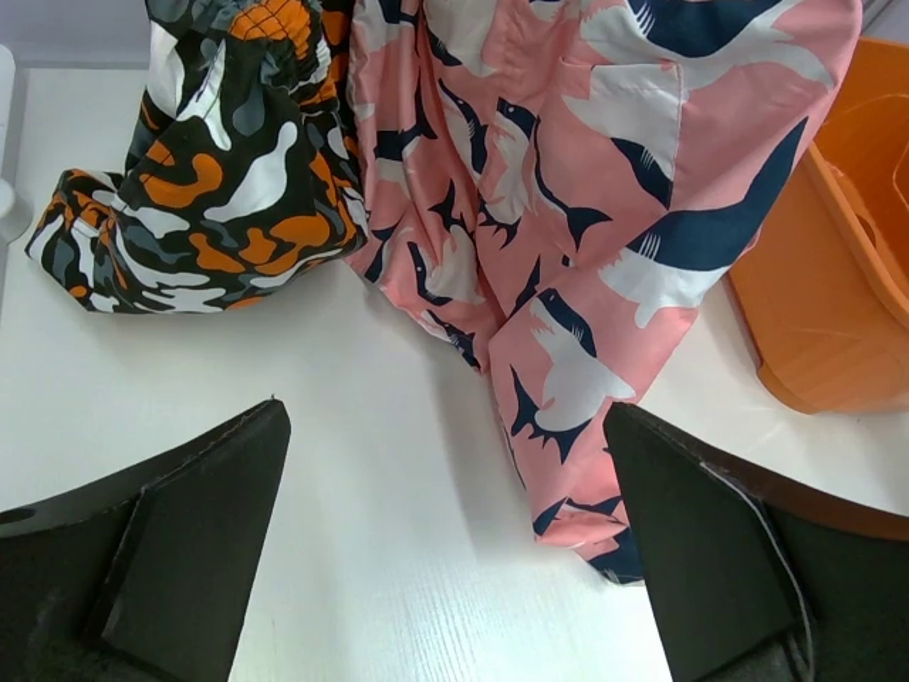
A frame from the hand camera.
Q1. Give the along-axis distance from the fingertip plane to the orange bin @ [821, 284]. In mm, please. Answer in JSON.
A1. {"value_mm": 259}

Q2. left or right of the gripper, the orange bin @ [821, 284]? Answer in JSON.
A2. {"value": "right"}

